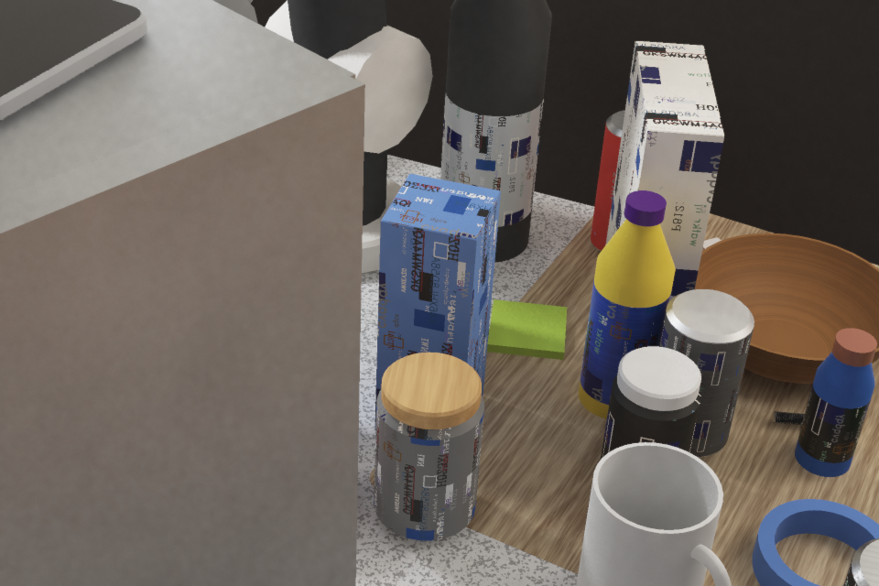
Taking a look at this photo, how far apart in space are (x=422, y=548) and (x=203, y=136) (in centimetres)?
58.0

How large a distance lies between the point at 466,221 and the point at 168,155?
535 mm

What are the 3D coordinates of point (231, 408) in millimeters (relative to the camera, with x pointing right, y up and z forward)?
(-79, -44, 521)

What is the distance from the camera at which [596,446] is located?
1.080 meters

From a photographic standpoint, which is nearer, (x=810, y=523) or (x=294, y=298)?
(x=294, y=298)

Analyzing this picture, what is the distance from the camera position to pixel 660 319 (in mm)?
1057

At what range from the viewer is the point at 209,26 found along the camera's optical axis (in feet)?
1.732

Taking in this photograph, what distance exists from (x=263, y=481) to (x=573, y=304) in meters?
0.706

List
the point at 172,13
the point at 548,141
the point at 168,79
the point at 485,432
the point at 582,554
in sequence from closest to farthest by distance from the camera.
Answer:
the point at 168,79, the point at 172,13, the point at 582,554, the point at 485,432, the point at 548,141

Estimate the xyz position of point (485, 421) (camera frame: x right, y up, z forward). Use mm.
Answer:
(37, -103, 1098)

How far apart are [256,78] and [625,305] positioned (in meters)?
0.590

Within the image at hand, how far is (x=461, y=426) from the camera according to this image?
931 mm

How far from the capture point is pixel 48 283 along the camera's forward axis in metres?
0.427

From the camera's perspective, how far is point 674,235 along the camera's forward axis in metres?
1.082

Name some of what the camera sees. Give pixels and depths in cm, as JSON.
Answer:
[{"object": "box", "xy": [437, 273], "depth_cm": 97.8}]

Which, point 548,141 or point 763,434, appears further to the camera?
point 548,141

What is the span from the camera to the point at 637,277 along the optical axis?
1027mm

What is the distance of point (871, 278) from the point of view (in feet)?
3.931
